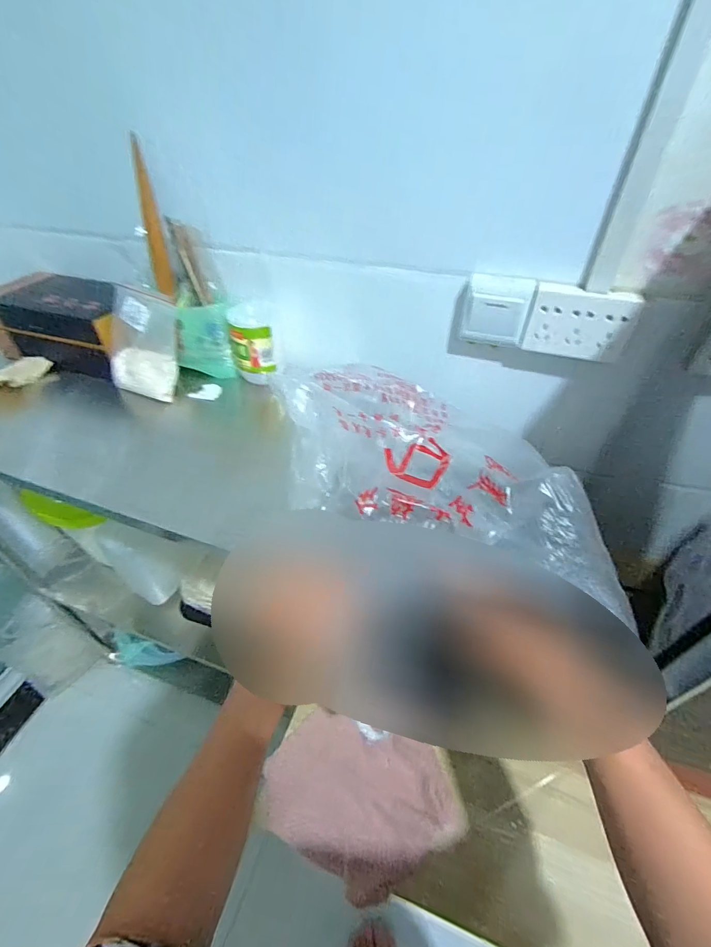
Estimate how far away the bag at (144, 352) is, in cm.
67.2
